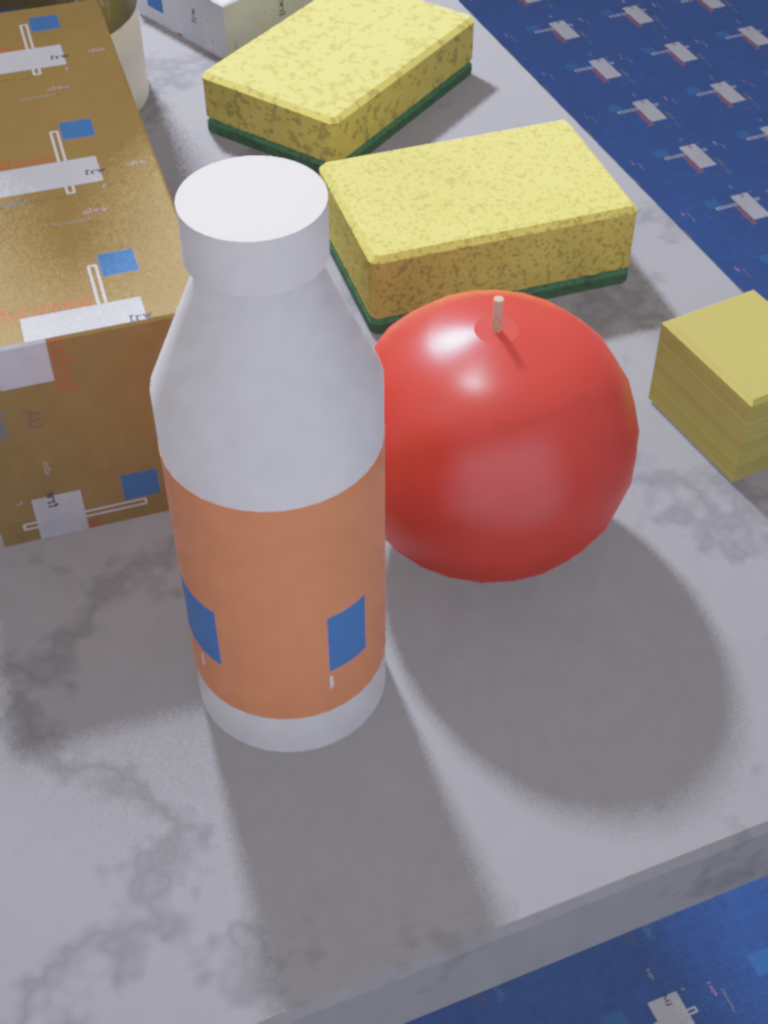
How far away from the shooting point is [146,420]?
1.296 ft

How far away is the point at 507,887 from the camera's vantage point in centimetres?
33.5

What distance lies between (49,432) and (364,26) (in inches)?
11.21

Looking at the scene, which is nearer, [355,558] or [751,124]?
[355,558]

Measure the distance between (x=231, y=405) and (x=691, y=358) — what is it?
196mm

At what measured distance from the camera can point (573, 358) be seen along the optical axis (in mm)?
360

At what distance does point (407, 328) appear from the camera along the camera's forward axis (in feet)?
1.222

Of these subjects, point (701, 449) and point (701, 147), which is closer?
point (701, 449)

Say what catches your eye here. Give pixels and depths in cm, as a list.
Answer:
- bottle [273, 461]: 28.5 cm
- block [718, 381]: 41.8 cm

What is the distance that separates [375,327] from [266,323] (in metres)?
0.210

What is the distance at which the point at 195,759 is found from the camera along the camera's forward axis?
361 mm

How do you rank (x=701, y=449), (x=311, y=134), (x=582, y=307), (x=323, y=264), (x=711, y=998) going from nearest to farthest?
(x=323, y=264) → (x=701, y=449) → (x=582, y=307) → (x=311, y=134) → (x=711, y=998)

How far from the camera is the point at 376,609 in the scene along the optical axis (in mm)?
344

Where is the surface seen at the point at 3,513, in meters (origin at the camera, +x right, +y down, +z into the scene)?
(-0.112, 0.000, 0.403)

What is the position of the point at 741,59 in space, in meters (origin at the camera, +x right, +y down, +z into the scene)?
(0.659, -0.834, 2.514)

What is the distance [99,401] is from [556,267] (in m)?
0.183

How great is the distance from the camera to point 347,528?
1.015 ft

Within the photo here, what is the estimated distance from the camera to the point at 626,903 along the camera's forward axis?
1.126 feet
